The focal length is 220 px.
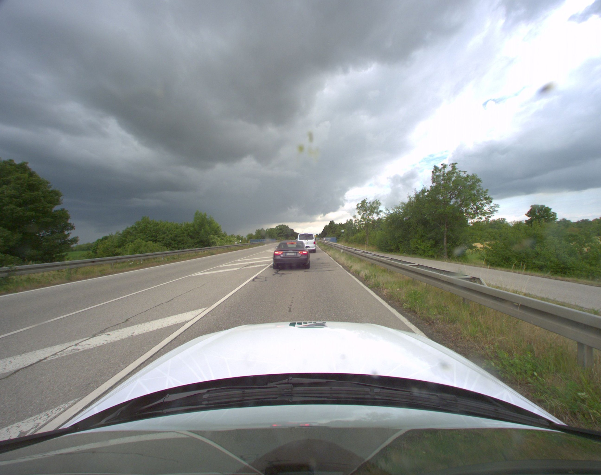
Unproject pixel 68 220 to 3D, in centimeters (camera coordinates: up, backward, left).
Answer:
(125, -1825, 1916)

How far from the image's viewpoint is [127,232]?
25396 mm

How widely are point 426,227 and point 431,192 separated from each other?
4.91 meters

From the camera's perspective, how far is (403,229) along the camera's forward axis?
61.1 feet

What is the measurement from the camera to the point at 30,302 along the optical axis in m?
5.70

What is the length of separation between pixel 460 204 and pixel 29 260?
3033 cm

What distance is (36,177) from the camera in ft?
54.8

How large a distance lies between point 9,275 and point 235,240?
2965cm

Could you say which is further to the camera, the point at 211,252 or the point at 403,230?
the point at 211,252

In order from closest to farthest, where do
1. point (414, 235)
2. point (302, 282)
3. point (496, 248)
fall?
point (302, 282) → point (496, 248) → point (414, 235)

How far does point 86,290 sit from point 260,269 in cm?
615

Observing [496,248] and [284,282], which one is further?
[496,248]

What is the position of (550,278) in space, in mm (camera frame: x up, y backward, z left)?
(-1382, -7440, -8144)

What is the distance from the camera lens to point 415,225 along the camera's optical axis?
16269 mm

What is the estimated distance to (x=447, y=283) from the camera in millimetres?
4241

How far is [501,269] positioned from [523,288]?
403cm

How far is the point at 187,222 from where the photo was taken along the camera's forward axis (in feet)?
92.4

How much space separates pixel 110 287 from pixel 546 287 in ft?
43.3

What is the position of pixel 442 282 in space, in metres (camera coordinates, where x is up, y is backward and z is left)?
(-0.89, -4.33, -2.66)

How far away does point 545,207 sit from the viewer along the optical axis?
5480 centimetres

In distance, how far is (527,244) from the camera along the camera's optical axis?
376 inches

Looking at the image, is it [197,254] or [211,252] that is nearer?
[197,254]

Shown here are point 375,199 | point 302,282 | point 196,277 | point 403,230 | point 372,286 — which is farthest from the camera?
point 375,199
